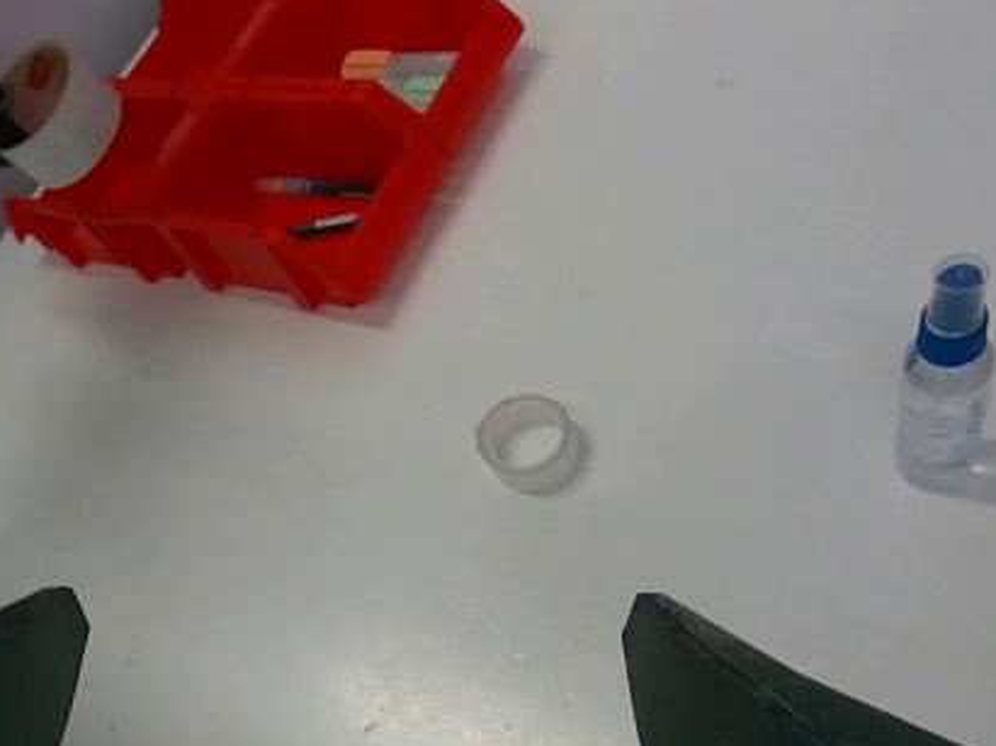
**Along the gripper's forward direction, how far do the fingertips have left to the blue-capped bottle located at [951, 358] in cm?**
18.1 cm

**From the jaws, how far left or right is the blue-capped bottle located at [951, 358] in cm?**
right: 21.2 cm

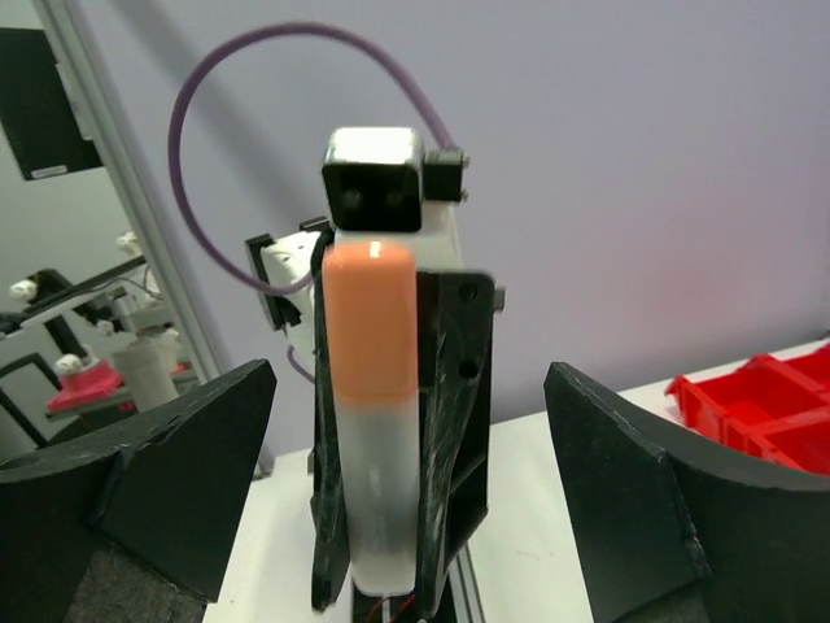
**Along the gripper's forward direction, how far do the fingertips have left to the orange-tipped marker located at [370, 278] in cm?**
0.7 cm

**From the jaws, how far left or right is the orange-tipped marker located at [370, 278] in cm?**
left: 0.8 cm

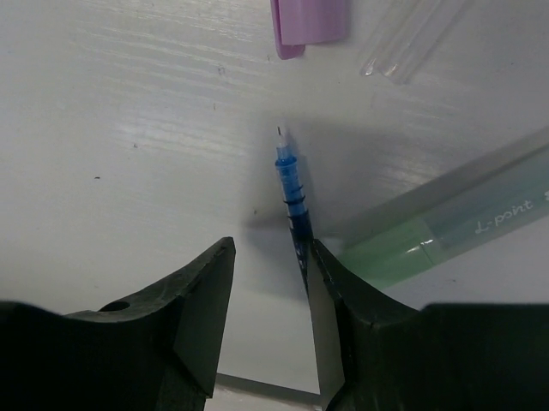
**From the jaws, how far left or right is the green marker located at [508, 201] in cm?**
right: 9.0 cm

